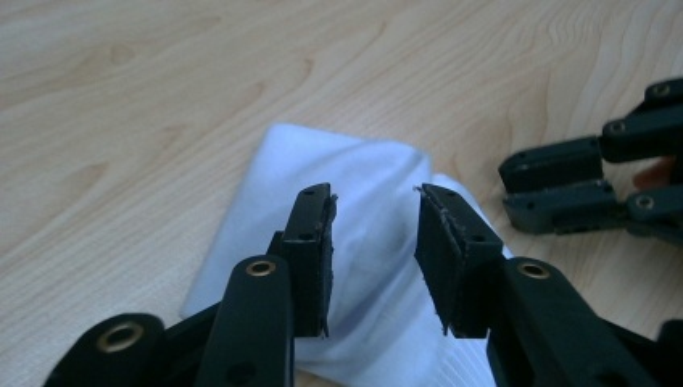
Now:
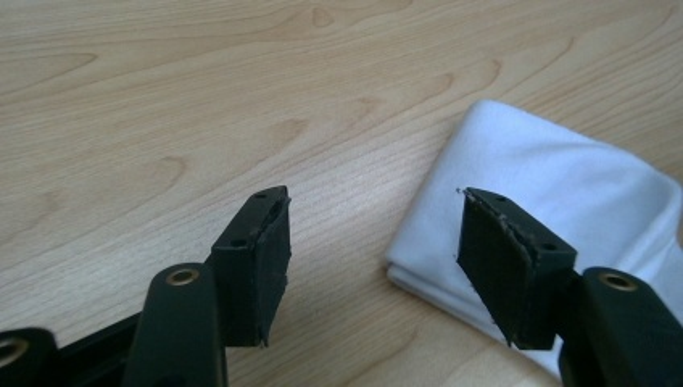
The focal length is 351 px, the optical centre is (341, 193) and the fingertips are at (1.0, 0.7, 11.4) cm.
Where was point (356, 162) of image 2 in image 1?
[162, 192]
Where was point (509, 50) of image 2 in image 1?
[321, 46]
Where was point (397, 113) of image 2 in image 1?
[204, 133]
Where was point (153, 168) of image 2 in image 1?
out of view
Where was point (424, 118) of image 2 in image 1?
[233, 131]
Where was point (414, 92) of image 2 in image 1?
[223, 108]
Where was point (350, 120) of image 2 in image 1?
[154, 151]
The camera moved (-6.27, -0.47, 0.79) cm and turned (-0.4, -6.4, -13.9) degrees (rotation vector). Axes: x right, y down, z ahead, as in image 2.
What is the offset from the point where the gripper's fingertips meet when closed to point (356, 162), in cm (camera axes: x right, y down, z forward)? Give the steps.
Same point in image 1: (162, 192)
Lens distortion: small
Corrected for the turn = (162, 192) rotated by (0.4, 6.4, 13.9) degrees = (214, 153)
Shift in x = 214 - 356 = -142 px
Pixels from centre = 214 - 341 = -127 px
Depth = (focal length * move right - pixels from centre * move ahead) / shift = (351 * (-6.27) - (-127) * 0.79) / (-142) = (-2200.77 - (-100.33)) / (-142) = -2100.44 / (-142) = 14.8 cm
Right of the camera = (x - centre x) * depth / focal length = (356 - 341) * 14.8 / 351 = 0.6 cm
Down from the camera = (y - centre y) * depth / focal length = (162 - 193) * 14.8 / 351 = -1.3 cm
Offset = (right, down, depth) - fingertips = (0.6, -1.3, 14.8) - (1.0, 0.7, 11.4) = (-0.4, -2.0, 3.4) cm
Would closing now pinch that exact spot? no
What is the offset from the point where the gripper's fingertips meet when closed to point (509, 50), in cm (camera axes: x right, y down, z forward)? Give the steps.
Same point in image 1: (321, 46)
Lens distortion: small
Corrected for the turn = (321, 46) rotated by (0.4, 6.4, 13.9) degrees = (396, 47)
Shift in x = 396 - 509 = -113 px
Pixels from centre = 396 - 341 = 55 px
Depth = (focal length * move right - pixels from centre * move ahead) / shift = (351 * (-6.27) - 55 * 0.79) / (-113) = (-2200.77 - 43.45) / (-113) = -2244.22 / (-113) = 19.9 cm
Right of the camera = (x - centre x) * depth / focal length = (509 - 341) * 19.9 / 351 = 9.5 cm
Down from the camera = (y - centre y) * depth / focal length = (50 - 193) * 19.9 / 351 = -8.1 cm
Offset = (right, down, depth) - fingertips = (9.5, -8.1, 19.9) - (1.0, 0.7, 11.4) = (8.5, -8.8, 8.5) cm
Would closing now pinch that exact spot? no
